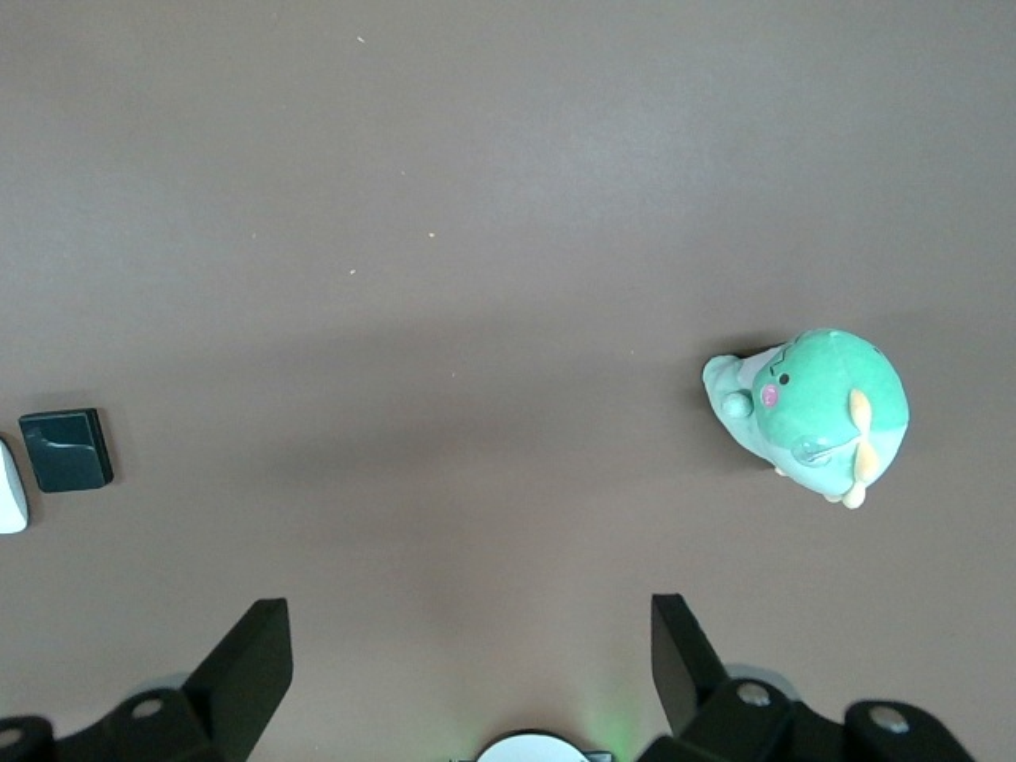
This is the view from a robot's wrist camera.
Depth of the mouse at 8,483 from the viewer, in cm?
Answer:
62.1 cm.
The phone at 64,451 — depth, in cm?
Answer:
61.7 cm.
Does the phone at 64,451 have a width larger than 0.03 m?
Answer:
Yep.
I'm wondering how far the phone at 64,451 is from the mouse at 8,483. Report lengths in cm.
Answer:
6.8 cm.
